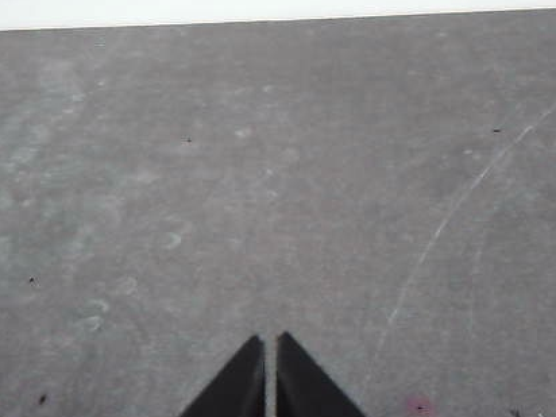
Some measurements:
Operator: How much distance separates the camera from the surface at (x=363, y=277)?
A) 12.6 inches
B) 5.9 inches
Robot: A
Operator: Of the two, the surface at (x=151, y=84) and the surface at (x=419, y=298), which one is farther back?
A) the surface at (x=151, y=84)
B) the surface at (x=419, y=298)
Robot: A
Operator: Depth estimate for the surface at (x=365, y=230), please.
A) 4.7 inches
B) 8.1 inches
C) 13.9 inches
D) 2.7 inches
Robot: C
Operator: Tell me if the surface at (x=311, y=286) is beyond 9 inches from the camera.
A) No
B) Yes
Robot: B
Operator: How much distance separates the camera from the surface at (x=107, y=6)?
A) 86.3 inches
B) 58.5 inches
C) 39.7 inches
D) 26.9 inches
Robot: D
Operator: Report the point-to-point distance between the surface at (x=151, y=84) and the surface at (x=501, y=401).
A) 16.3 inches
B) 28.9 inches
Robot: A
